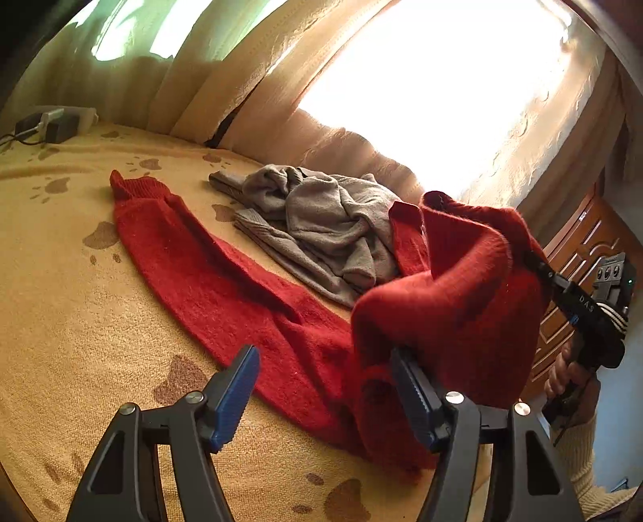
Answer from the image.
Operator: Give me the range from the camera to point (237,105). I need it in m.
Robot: I'd estimate 0.350m.
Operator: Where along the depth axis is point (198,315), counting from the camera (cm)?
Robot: It's 17.2cm away.
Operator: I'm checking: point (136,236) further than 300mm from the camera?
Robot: No
